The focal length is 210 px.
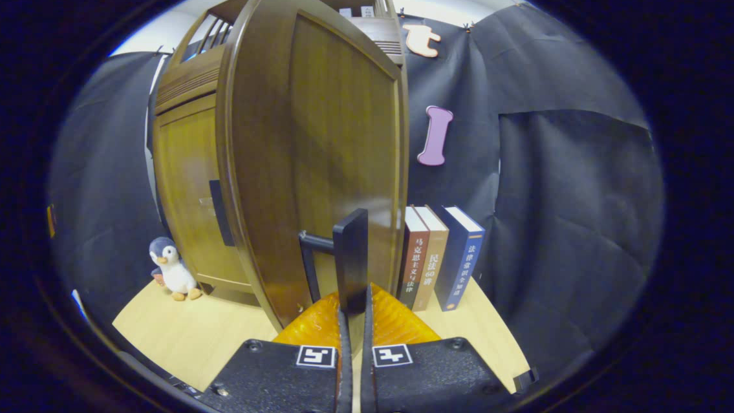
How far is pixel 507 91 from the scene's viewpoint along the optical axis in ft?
1.921

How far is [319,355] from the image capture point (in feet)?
0.198

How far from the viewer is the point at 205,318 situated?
13.27 inches

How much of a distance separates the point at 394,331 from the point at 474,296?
554 mm

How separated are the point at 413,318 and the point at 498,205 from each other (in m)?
0.895

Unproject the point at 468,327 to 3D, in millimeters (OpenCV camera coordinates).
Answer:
(258, 336, 382)

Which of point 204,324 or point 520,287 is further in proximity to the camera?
point 520,287

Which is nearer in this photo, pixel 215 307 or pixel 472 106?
pixel 215 307

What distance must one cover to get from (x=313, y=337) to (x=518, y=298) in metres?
0.925

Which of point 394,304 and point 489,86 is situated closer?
point 394,304

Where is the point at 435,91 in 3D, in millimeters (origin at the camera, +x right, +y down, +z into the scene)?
(297, -547, 708)

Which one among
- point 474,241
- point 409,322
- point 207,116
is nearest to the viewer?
point 409,322

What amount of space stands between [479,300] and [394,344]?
1.823 ft

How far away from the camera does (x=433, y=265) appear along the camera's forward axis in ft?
1.264

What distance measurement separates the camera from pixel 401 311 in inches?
4.21

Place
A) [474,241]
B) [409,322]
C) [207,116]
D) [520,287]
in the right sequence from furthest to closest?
1. [520,287]
2. [474,241]
3. [207,116]
4. [409,322]

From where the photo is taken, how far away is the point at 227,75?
0.064 meters

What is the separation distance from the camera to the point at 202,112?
24.5 cm

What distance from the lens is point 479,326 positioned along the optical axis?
1.241 ft

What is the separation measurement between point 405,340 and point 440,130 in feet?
2.801

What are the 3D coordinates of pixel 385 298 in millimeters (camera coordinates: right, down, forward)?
(14, 70, 127)

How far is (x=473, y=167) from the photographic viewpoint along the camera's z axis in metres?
0.823

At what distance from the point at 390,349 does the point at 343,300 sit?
52 millimetres
